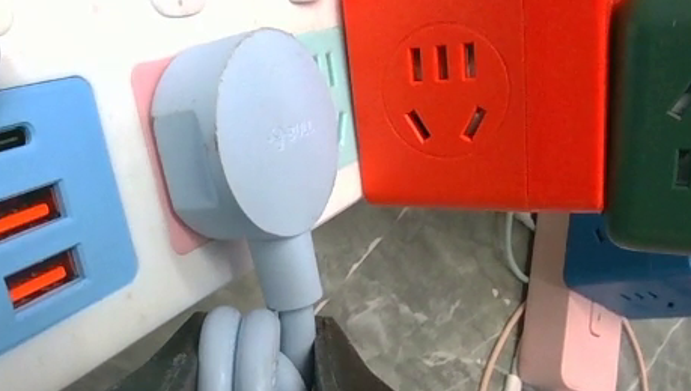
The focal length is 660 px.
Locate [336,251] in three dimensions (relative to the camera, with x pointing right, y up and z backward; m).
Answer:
(-0.004, -0.023, -0.263)

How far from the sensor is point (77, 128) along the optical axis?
95mm

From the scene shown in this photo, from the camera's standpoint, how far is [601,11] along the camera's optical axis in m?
0.14

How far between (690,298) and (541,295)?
0.06 meters

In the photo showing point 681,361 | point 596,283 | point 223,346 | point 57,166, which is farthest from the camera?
point 681,361

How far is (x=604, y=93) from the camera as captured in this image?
0.14 m

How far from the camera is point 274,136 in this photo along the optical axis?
0.11 metres

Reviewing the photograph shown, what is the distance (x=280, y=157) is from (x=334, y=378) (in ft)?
0.13

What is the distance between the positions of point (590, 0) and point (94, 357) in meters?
0.12

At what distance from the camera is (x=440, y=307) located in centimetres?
30.0

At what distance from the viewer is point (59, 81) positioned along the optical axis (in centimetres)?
9.3

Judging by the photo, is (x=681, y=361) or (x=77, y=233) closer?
(x=77, y=233)

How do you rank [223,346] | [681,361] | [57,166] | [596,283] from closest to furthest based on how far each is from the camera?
1. [57,166]
2. [223,346]
3. [596,283]
4. [681,361]

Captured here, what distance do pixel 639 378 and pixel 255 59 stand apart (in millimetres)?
390

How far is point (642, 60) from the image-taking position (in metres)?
0.14

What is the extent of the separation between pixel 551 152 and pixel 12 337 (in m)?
0.12

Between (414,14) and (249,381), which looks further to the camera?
(414,14)

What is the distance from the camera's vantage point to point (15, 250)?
0.09 m

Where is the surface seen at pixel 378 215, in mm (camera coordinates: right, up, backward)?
(13, -9, -282)

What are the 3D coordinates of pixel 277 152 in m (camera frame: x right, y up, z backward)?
(-0.012, 0.007, -0.112)

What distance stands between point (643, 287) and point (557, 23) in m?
0.19

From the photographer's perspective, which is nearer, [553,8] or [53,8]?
[53,8]

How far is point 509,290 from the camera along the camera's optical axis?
0.34 metres
